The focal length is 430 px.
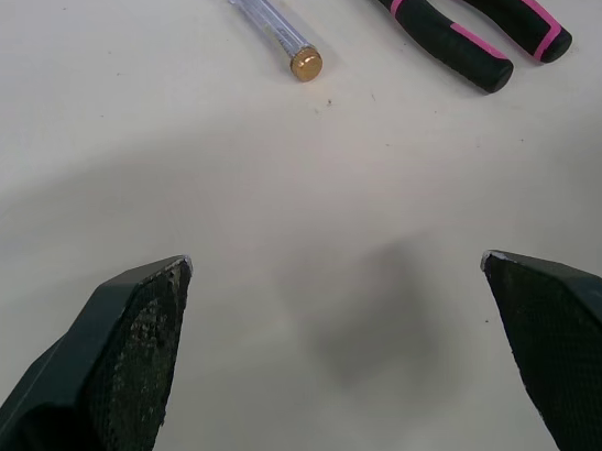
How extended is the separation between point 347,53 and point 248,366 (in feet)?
0.42

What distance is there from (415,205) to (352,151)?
0.03 m

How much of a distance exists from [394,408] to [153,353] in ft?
0.20

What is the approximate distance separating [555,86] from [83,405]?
0.626 feet

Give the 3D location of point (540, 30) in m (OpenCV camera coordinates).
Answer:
(0.096, -0.078, 0.172)

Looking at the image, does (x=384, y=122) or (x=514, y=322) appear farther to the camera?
(x=384, y=122)

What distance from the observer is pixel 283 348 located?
0.376 ft

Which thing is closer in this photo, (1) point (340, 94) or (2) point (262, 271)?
(2) point (262, 271)

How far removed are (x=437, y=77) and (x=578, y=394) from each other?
0.13m

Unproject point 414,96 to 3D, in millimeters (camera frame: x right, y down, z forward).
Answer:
(43, -49, 166)

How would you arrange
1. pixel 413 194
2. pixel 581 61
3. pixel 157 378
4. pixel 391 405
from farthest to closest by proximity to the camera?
pixel 581 61
pixel 413 194
pixel 391 405
pixel 157 378

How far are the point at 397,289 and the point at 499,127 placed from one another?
0.261ft

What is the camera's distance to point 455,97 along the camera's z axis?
0.17m

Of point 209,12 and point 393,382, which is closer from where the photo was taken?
point 393,382

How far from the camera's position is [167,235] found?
12.8cm

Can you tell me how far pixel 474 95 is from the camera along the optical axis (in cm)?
16.8

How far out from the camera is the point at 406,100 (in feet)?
0.54

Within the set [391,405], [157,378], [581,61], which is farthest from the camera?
[581,61]

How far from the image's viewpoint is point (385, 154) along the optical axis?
0.494 ft

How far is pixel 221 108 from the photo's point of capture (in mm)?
157

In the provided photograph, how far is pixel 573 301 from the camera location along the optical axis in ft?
0.23

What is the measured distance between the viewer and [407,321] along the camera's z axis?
11.9 cm

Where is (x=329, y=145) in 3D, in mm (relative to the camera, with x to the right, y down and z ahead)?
(10, -28, 151)
